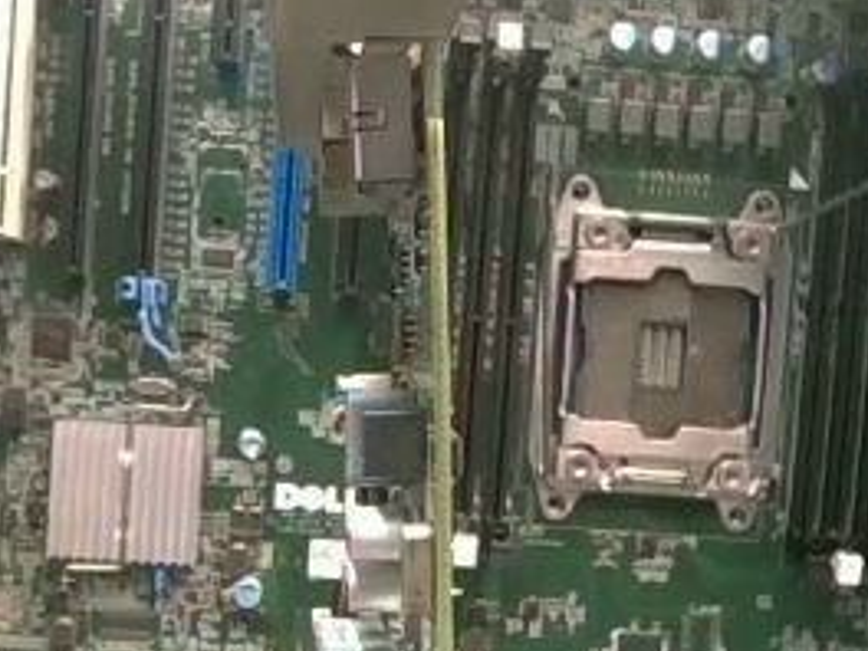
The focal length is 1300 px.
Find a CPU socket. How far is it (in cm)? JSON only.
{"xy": [659, 340], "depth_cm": 38.9}
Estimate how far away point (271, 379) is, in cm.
38.9
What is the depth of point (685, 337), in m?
0.389
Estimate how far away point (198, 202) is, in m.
0.385
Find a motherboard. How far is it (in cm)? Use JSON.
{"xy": [711, 103], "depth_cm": 38.7}
